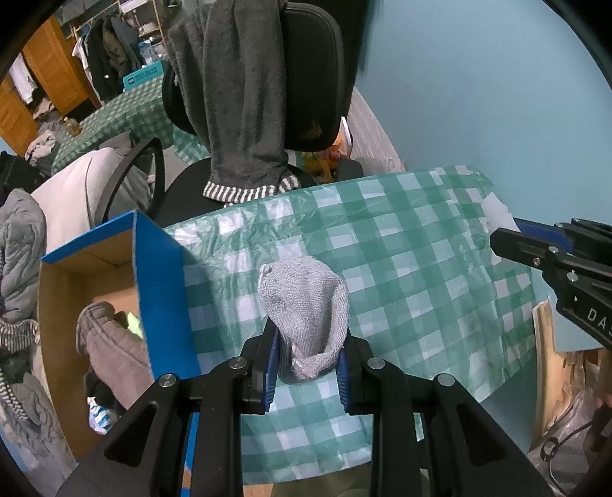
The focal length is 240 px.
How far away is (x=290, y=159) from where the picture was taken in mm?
913

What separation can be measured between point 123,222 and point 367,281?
0.974 ft

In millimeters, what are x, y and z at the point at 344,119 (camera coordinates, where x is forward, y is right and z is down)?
(737, 142, -500)

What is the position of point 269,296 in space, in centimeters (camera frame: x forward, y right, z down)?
(9.7, -1.5, 1.6)

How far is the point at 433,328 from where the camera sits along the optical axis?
10.65 inches

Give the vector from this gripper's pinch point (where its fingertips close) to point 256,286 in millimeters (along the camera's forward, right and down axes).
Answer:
(153, -59, 1)

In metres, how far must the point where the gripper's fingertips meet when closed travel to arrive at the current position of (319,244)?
0.181

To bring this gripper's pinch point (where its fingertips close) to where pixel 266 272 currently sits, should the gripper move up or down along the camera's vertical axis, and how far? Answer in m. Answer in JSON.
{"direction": "up", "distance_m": 0.028}

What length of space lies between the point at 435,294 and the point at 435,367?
4.01 inches

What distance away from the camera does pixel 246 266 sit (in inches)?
11.46

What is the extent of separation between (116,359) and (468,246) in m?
0.522

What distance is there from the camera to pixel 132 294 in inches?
10.75

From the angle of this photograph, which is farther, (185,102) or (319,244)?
(185,102)

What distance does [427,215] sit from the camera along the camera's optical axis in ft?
1.048

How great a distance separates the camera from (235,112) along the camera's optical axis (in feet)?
1.472

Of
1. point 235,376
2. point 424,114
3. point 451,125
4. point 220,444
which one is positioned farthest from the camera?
point 424,114

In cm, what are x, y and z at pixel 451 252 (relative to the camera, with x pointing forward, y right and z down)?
(30.1, 21.8, -0.7)

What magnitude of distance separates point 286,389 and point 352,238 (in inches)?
8.23

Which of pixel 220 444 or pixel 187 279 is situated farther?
pixel 187 279

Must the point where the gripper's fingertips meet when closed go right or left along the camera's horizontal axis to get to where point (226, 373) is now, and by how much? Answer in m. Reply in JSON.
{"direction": "left", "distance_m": 0.027}

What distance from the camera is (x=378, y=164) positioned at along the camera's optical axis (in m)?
0.708

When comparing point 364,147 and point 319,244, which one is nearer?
point 319,244

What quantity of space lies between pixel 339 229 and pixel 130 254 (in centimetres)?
29.6

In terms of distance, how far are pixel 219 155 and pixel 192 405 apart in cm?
61.7

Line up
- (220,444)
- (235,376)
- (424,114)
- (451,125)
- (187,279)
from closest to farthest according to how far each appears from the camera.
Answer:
(220,444)
(235,376)
(187,279)
(451,125)
(424,114)

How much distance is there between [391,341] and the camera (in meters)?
0.267

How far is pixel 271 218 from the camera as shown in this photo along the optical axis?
31.1 cm
